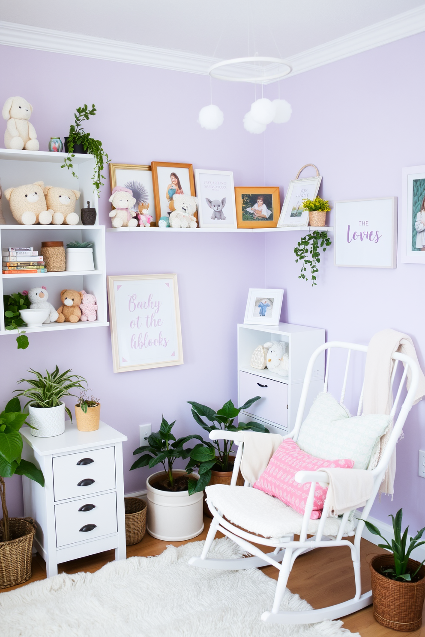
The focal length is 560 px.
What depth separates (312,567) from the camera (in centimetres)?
249

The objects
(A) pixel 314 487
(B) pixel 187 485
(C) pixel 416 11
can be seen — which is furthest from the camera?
(B) pixel 187 485

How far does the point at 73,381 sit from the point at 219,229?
3.60 ft

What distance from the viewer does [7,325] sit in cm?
243

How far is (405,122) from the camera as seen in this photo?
2.46 metres

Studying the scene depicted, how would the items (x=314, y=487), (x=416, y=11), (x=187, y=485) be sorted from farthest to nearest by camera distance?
(x=187, y=485)
(x=416, y=11)
(x=314, y=487)

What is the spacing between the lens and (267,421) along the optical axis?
3062 millimetres

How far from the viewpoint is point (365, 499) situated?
6.72 ft

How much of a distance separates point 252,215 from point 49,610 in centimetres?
215

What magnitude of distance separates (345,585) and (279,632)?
44 centimetres

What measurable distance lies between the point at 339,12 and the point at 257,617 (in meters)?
2.46

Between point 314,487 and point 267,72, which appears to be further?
point 267,72

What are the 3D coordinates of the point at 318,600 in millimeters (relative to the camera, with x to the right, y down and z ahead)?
(420, 1118, 2213)

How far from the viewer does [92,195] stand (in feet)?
8.46

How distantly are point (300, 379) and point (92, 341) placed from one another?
1.09 meters

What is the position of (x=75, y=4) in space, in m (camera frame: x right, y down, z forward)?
(-0.55, -1.27, 2.25)

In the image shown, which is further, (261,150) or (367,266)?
(261,150)

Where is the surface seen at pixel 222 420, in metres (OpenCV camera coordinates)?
(0.05, 0.54, 2.93)

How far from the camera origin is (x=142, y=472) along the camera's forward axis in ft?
10.1

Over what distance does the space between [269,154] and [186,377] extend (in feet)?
4.56

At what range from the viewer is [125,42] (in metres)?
2.71

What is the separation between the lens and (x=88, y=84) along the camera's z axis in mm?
2705

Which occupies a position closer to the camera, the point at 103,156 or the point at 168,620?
the point at 168,620
